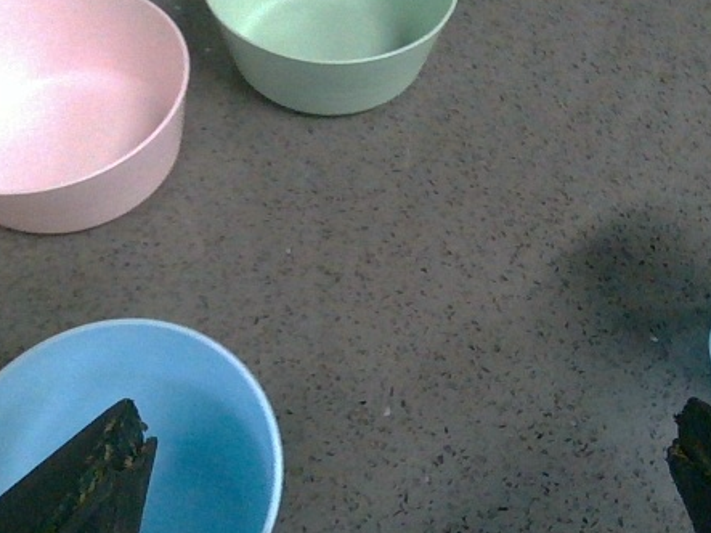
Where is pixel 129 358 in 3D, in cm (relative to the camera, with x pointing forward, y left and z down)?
(17.5, 6.2, 2.5)

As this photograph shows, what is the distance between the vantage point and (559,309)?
10.38 inches

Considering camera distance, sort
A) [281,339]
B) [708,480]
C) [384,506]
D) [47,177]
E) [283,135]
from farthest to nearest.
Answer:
1. [283,135]
2. [47,177]
3. [281,339]
4. [384,506]
5. [708,480]

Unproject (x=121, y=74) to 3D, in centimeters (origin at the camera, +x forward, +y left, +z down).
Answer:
(31.0, 11.4, -9.3)

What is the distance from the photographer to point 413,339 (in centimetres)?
25.3

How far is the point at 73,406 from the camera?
6.94 inches

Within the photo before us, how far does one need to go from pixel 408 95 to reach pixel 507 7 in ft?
0.30

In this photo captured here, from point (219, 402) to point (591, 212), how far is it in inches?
7.48

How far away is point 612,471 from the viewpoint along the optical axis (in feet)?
0.76

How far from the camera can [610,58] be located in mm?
343

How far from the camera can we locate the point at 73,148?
0.941ft

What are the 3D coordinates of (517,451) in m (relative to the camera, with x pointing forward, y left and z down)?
(0.233, -0.059, 0.067)

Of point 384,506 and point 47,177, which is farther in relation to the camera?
point 47,177

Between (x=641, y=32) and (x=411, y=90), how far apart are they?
14.0cm

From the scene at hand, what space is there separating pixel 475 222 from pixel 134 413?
0.21m

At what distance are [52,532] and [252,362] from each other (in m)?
0.17

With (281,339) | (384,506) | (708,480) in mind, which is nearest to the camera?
(708,480)

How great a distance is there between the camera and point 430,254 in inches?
10.75

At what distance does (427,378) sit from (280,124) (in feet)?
0.47

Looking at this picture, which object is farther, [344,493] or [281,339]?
[281,339]

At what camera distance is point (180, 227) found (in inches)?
10.81

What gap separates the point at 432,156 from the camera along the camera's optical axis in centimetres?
30.1
